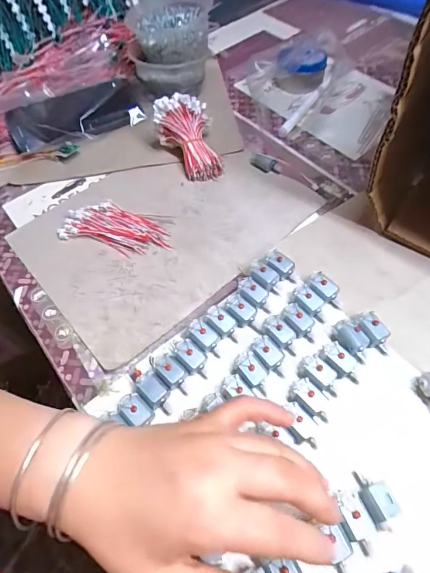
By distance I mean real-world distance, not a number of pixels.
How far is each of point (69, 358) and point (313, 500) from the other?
0.23 m

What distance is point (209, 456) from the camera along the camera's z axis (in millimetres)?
198

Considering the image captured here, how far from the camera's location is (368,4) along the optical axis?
0.57 m

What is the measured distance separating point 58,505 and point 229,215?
29.6cm

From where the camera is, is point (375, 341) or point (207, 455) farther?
point (375, 341)

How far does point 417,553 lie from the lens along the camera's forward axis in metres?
0.24

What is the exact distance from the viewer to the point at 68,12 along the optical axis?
54.3 cm

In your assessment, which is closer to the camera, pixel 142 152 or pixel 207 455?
pixel 207 455

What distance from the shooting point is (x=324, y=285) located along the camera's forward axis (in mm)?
329

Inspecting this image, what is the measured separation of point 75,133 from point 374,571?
1.697ft

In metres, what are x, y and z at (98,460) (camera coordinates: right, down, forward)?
(-0.064, 0.096, 0.208)

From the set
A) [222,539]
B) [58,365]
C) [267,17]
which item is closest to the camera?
[222,539]

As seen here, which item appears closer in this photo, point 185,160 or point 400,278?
point 400,278

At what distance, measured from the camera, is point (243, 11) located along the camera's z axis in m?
0.61

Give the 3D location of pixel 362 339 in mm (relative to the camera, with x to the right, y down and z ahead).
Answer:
(120, 43, 305)

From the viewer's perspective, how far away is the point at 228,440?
20.9 centimetres

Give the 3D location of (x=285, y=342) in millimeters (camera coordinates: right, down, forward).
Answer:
(58, 46, 309)

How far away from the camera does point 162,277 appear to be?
1.196 feet

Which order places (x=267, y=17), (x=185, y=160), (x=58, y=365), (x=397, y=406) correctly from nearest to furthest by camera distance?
(x=397, y=406) < (x=58, y=365) < (x=185, y=160) < (x=267, y=17)

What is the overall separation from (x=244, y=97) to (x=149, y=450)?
456 mm

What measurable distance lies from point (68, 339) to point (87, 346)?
20 millimetres

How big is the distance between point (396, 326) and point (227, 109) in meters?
0.34

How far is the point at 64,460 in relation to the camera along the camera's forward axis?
0.684 ft
